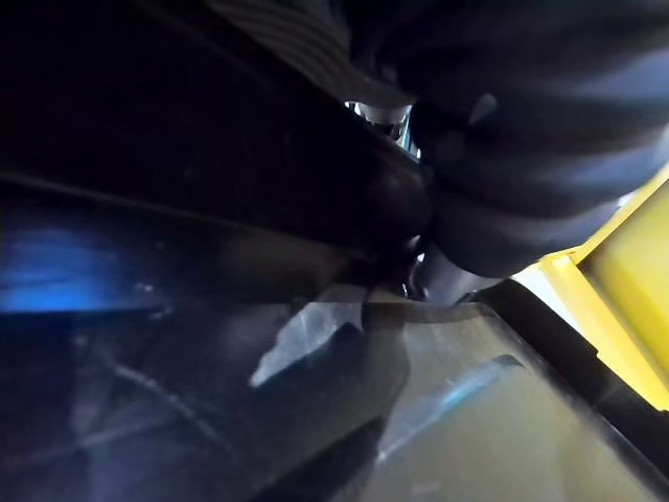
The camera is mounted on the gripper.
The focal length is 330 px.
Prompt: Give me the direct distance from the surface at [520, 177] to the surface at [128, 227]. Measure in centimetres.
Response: 8.6 cm

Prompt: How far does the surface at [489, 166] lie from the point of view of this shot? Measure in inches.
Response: 2.5 in

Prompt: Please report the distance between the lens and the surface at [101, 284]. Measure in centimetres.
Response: 7.5 cm

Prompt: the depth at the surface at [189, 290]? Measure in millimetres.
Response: 87 mm

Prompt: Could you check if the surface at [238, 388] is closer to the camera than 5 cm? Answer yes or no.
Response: No

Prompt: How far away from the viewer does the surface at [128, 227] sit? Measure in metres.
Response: 0.078 m

